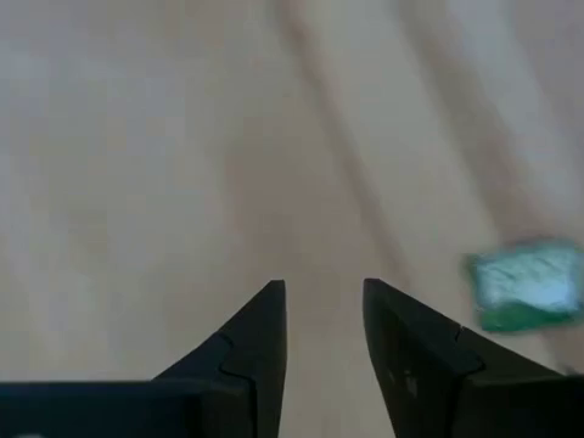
> Which one is less deep in the scene, the spot at (x=443, y=399) or the spot at (x=378, y=374)?
the spot at (x=443, y=399)
> Tell me the distance between the camera and the spot at (x=61, y=326). Answer in cm.
15.4 cm
> From this vantage point, how far off is the spot at (x=173, y=230)? Answer in cm.
16.0 cm
> Roughly how far is the spot at (x=16, y=292) from the spot at (x=173, y=230) in the actual scene? Answer in cm.
6.6 cm
> Is the spot at (x=529, y=213) less than 26 cm out from the lens? Write 1 for yes and 0 for no.
1
> Work out how far the spot at (x=179, y=324) is from the camera's viewpoint. Answer in cm.
15.8 cm
> distance camera the spot at (x=16, y=292)
Answer in cm.
15.3 cm
